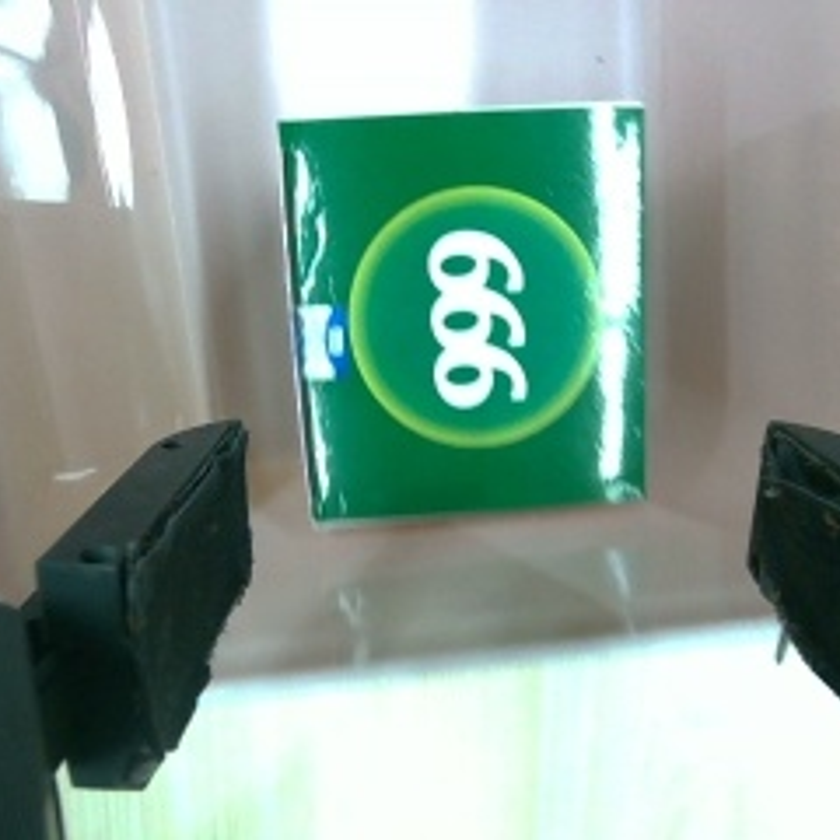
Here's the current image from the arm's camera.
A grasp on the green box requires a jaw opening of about 2.8 inches.
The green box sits 6.1 inches from the camera.
